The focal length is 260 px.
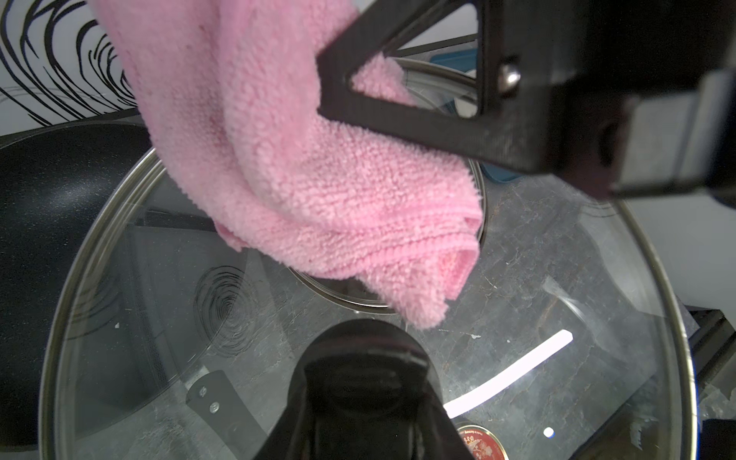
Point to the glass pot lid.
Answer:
[159, 318]

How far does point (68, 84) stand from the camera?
0.38m

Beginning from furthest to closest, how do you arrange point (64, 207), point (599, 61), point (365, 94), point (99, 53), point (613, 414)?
point (613, 414) > point (99, 53) > point (64, 207) > point (365, 94) > point (599, 61)

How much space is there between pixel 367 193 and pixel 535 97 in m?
0.05

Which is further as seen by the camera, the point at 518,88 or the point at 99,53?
the point at 99,53

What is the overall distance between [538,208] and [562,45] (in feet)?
1.71

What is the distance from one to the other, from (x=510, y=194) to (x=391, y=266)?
0.49m

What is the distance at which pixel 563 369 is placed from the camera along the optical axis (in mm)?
401

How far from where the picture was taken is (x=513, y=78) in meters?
0.07

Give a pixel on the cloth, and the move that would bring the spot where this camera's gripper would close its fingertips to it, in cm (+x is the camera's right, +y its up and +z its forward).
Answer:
(318, 179), offset (-1.5, 6.6, -1.6)

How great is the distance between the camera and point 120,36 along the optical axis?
0.283 feet

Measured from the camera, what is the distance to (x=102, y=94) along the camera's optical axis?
0.40m

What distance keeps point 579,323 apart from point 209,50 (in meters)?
0.57

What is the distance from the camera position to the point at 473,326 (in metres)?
0.40

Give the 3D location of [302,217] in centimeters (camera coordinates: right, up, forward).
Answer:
(-2.0, 0.5, 8.1)

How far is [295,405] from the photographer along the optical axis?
8.0 cm

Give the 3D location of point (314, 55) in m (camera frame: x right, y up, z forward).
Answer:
(-0.016, 0.053, 0.082)

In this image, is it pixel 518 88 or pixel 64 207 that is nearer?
pixel 518 88

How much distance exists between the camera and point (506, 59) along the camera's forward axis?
0.216 feet
